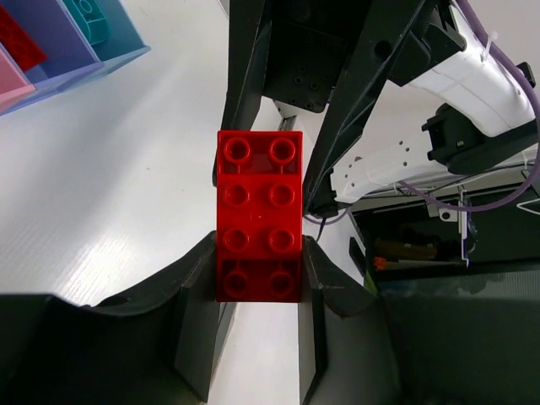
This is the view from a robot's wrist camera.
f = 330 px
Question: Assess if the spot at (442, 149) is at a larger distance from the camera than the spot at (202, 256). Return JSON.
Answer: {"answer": true}

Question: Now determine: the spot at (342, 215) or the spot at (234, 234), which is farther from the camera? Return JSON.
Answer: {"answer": "spot at (342, 215)"}

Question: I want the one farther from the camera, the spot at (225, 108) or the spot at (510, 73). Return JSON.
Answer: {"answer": "spot at (510, 73)"}

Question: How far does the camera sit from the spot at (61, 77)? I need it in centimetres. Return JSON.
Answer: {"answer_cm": 26.8}

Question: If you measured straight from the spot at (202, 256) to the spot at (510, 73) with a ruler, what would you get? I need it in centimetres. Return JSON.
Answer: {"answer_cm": 38.5}

